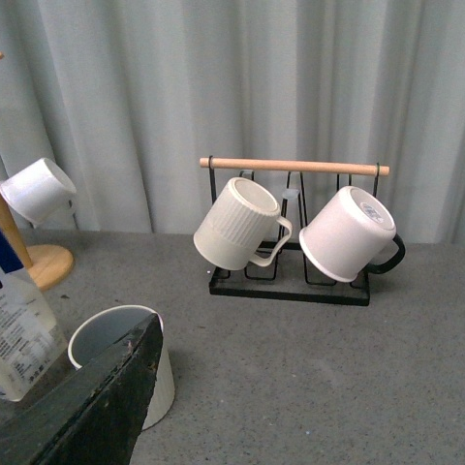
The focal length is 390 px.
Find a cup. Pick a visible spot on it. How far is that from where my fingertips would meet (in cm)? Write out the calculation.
Where the fingertips would meet: pixel (311, 323), depth ≈ 10.0 cm
Cup: pixel (245, 210), depth ≈ 45.7 cm
Forward = object depth - fingertip depth = 45.7 - 10.0 = 35.7 cm
Right of the fingertips ≈ -5.0 cm
Down from the fingertips ≈ -5.4 cm
Distance = sqrt(forward^2 + right^2 + down^2) = sqrt(35.7^2 + (-5.0)^2 + (-5.4)^2) = 36.5 cm
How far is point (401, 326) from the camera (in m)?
0.496
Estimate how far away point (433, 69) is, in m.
0.564
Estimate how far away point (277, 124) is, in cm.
59.7
